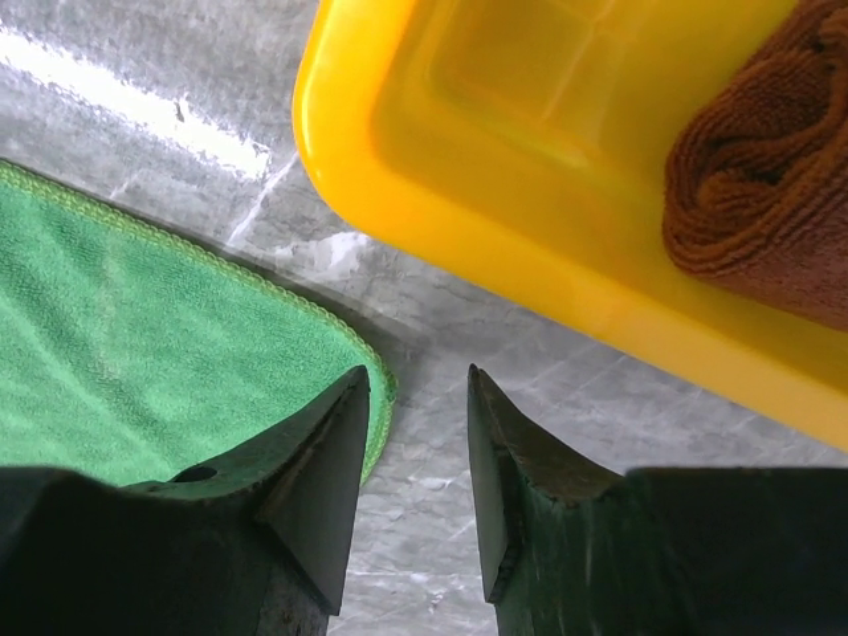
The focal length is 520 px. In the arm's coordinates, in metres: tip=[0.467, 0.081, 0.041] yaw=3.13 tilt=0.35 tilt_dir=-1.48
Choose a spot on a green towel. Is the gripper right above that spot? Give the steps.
Green towel: at (151, 354)
Spot straight below the gripper: (421, 333)
Gap right in the picture ≈ -0.094 m
Gap up in the picture ≈ -0.010 m
Picture right, in the arm's axes = (cos(yaw), sin(yaw)) = (cos(3.13), sin(3.13)) = (-1.000, 0.012)
Picture up, in the arm's axes = (-sin(yaw), cos(yaw)) = (-0.012, -1.000)
Move = gap right * picture right + gap up * picture up = -0.094 * (-1.000, 0.012) + (-0.010) * (-0.012, -1.000) = (0.094, 0.009) m
Goal = tip + move = (0.467, 0.081) + (0.094, 0.009) = (0.561, 0.090) m
Distance to move = sqrt(0.094^2 + 0.009^2) = 0.094 m
Lined up (within 0.02 m)? 0.094 >= 0.02, so no
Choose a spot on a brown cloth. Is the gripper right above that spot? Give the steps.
Brown cloth: at (755, 224)
Spot straight below the gripper: (421, 333)
Gap right in the picture ≈ 0.063 m
Gap up in the picture ≈ 0.060 m
Picture right, in the arm's axes = (cos(yaw), sin(yaw)) = (cos(3.13), sin(3.13)) = (-1.000, 0.012)
Picture up, in the arm's axes = (-sin(yaw), cos(yaw)) = (-0.012, -1.000)
Move = gap right * picture right + gap up * picture up = 0.063 * (-1.000, 0.012) + 0.060 * (-0.012, -1.000) = (-0.064, -0.059) m
Goal = tip + move = (0.467, 0.081) + (-0.064, -0.059) = (0.403, 0.022) m
Distance to move = sqrt((-0.064)^2 + (-0.059)^2) = 0.087 m
Lined up (within 0.02 m)? 0.087 >= 0.02, so no
